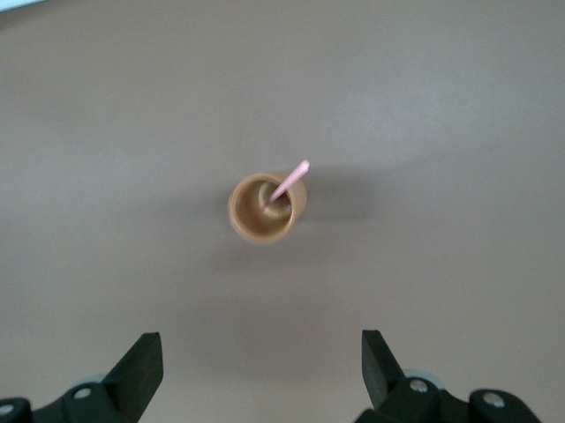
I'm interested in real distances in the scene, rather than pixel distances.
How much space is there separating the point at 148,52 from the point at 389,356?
556 mm

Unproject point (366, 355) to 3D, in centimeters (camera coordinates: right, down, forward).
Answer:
(3.5, 6.0, 14.3)

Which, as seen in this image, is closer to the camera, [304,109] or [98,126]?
[304,109]

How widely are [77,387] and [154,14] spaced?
55.4 centimetres

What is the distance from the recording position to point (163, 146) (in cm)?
54.5

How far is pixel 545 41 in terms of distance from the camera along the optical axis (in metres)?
0.429

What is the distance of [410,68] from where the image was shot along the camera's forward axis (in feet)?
1.515

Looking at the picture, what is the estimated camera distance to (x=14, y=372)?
2.260 ft

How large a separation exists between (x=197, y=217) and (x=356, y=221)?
0.832 ft

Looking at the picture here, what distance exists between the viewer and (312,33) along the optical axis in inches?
18.72

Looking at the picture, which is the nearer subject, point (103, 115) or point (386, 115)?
point (386, 115)

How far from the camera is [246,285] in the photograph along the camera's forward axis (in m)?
0.564

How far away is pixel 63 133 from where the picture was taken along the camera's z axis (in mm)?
572

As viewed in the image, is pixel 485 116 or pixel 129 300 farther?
pixel 129 300

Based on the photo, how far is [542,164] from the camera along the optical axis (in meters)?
0.454

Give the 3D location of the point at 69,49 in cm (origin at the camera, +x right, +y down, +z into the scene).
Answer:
(-34.6, -26.3, 54.4)

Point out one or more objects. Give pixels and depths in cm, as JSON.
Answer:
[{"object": "chopstick", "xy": [290, 183], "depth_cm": 40.9}]

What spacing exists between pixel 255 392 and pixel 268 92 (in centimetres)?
50.4
